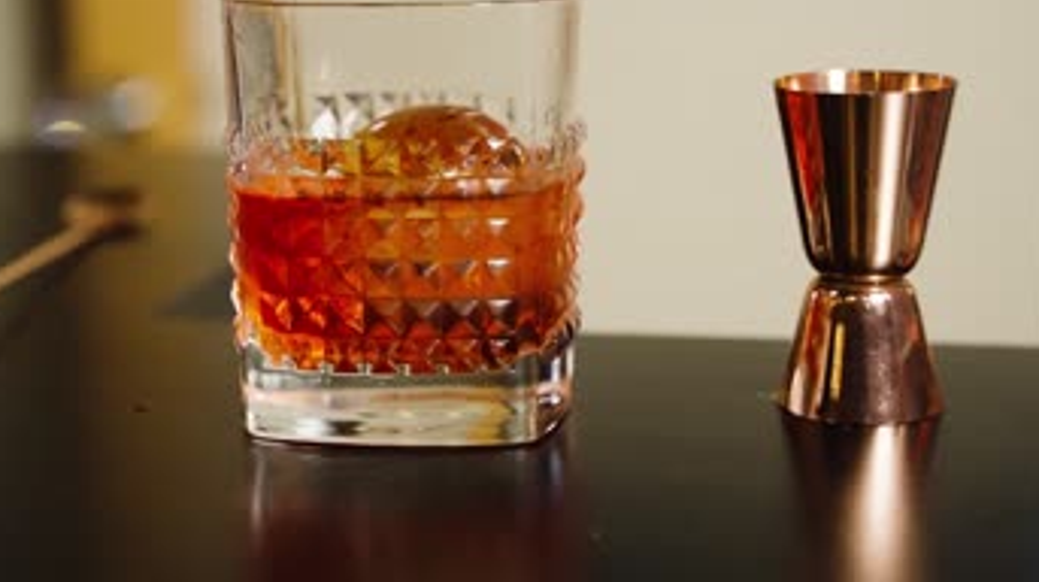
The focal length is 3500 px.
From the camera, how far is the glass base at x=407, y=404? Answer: Approximately 79.1 cm
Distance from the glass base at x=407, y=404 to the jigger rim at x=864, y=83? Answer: Approximately 13.4 cm
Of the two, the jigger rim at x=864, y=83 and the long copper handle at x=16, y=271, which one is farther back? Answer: The long copper handle
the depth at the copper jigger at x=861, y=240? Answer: Approximately 79.8 cm
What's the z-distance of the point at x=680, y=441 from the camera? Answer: Approximately 79.4 cm
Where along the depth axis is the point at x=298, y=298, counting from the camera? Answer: Approximately 79.8 cm
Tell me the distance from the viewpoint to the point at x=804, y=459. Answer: Approximately 77.9 cm
